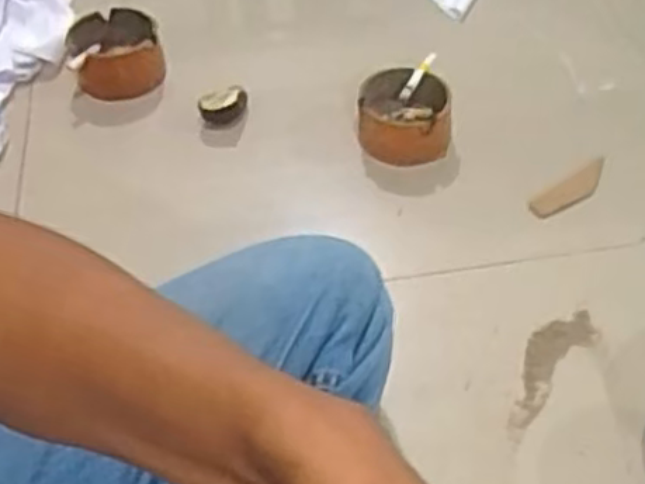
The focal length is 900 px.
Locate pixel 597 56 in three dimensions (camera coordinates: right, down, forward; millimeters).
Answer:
(272, -183, 875)

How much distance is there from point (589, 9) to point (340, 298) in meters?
0.577

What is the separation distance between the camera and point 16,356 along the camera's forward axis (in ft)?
1.120

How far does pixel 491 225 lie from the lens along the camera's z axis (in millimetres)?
737

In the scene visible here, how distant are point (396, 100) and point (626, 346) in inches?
12.38

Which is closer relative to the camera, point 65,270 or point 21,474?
point 65,270

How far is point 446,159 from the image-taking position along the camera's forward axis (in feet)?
2.697

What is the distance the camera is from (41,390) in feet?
1.109

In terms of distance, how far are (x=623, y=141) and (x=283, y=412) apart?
0.619 m

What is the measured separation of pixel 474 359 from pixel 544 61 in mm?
351

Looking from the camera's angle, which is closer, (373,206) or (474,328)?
(474,328)

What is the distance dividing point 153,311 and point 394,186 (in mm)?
477

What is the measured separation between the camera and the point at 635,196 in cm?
76.1

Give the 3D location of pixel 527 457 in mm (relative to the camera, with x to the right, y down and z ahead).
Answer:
(137, 144, 594)

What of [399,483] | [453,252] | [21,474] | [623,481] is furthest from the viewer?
[453,252]

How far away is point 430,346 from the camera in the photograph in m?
0.662

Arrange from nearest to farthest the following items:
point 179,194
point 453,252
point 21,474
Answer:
point 21,474
point 453,252
point 179,194

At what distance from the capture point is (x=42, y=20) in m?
0.951

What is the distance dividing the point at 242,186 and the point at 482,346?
274 mm

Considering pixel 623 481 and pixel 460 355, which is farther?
pixel 460 355

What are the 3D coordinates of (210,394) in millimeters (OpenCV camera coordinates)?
(-36, 49, 295)

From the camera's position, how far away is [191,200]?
0.812m

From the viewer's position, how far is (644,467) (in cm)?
58.1
